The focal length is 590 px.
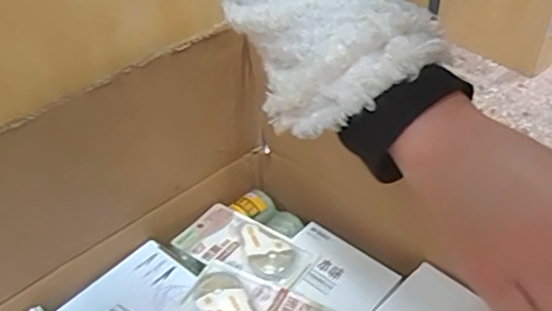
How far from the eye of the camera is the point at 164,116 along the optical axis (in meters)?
0.634

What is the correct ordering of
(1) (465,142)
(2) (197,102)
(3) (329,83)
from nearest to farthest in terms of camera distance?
1. (1) (465,142)
2. (3) (329,83)
3. (2) (197,102)

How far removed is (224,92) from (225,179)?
0.141 metres

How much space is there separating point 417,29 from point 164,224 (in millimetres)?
499

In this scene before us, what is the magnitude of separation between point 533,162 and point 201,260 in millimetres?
504

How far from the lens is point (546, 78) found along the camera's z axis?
1409 millimetres

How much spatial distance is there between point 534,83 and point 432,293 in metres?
0.941

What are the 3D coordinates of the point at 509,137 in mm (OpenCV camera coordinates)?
(108, -8, 271)

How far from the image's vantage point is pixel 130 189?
26.29 inches

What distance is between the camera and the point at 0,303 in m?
0.614

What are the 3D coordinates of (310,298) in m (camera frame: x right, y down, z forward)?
(0.038, 0.157, 0.651)

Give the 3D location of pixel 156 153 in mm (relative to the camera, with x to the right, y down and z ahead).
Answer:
(-134, -2, 661)

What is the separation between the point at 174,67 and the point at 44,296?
0.291m

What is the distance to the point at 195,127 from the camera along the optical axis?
26.74 inches

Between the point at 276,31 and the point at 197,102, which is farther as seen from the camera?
the point at 197,102

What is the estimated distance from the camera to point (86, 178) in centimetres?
61.0

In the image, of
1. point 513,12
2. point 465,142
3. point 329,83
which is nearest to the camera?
point 465,142

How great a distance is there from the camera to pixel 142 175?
0.667 m

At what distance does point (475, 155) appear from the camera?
0.274 m

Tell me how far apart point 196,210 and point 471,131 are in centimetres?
52.4

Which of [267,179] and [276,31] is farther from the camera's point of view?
[267,179]

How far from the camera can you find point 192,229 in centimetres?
73.7

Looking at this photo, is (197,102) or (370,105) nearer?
(370,105)
